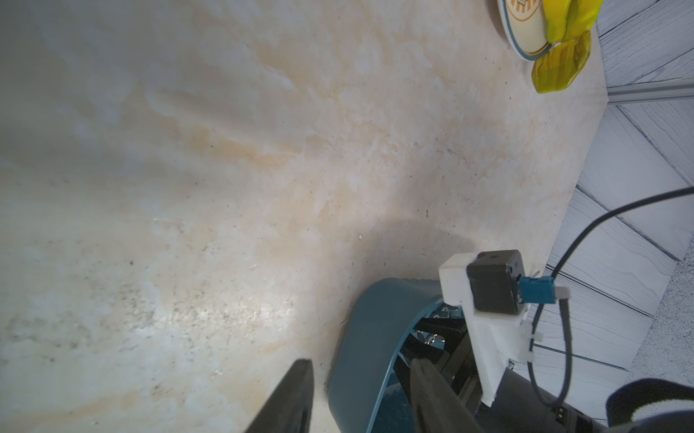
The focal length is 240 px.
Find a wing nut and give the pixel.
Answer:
[433,339]

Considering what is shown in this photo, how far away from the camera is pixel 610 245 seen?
1.939 ft

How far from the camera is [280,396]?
70 mm

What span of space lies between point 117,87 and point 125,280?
0.272 ft

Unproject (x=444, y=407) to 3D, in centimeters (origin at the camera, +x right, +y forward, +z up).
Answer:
(2.5, 6.6, -4.7)

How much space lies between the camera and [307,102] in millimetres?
150

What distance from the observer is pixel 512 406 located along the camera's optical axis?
16.2cm

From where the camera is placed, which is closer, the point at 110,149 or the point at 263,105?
the point at 110,149

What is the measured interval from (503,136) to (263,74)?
0.305 meters

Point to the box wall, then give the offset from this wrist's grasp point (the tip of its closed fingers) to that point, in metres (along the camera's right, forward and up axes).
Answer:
(360,337), offset (0.006, 0.102, -0.035)

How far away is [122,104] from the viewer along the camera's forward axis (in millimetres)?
103

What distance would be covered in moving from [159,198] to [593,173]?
0.872 metres

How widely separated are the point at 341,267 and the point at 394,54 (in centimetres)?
15.9

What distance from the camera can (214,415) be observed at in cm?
16.8

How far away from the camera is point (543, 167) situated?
0.437m

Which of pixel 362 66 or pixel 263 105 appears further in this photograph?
pixel 362 66

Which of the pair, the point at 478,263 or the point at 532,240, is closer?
the point at 478,263

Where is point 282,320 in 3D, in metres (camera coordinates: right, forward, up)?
(-0.053, 0.182, -0.067)

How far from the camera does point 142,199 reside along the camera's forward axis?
0.115 m
